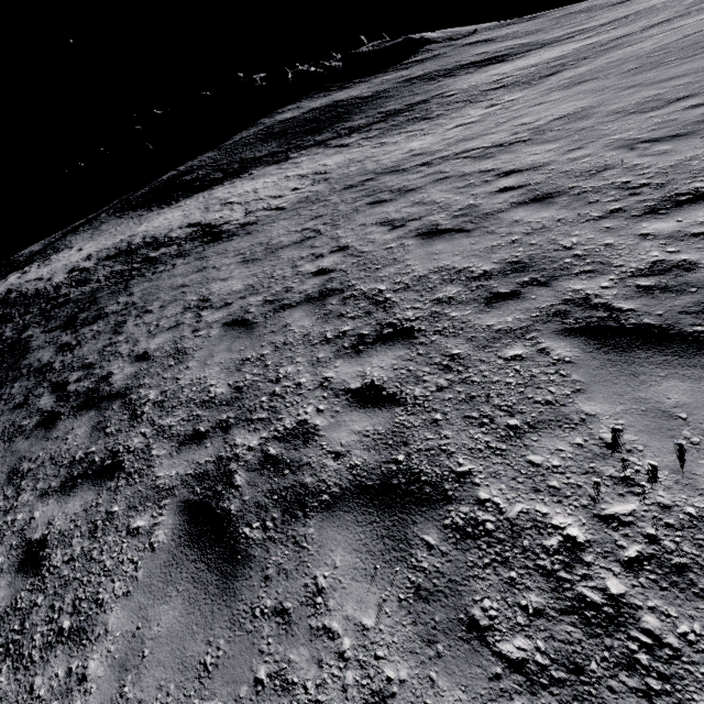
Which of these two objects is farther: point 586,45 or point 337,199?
point 586,45

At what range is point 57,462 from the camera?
5.30 metres

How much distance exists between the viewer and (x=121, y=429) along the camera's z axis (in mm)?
5270

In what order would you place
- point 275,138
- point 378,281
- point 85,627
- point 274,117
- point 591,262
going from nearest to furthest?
point 85,627, point 591,262, point 378,281, point 275,138, point 274,117

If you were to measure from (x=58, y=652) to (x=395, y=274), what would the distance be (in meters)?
5.64

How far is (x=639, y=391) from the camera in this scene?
2.66m

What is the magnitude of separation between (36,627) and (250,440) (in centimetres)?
233

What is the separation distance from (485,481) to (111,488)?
425cm

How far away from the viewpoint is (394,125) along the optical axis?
2414 centimetres

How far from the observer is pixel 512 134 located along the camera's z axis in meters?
10.9

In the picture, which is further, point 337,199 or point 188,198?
point 188,198

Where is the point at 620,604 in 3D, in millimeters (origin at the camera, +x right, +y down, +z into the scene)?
(1377, 1292, 1802)

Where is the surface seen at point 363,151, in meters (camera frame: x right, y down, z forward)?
(0.67, -11.71, 20.53)

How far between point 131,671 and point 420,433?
8.90 ft

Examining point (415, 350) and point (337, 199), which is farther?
point (337, 199)

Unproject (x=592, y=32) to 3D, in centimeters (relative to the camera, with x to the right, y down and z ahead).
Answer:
(2043, -2716, 2992)

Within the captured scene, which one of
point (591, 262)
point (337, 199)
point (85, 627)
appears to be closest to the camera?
point (85, 627)

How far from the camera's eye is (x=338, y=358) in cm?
451

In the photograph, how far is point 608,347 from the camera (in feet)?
10.1

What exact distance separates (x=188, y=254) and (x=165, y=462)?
498 inches

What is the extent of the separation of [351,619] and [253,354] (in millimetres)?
3942

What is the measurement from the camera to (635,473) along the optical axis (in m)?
2.24

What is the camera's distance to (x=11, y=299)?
20.9 metres
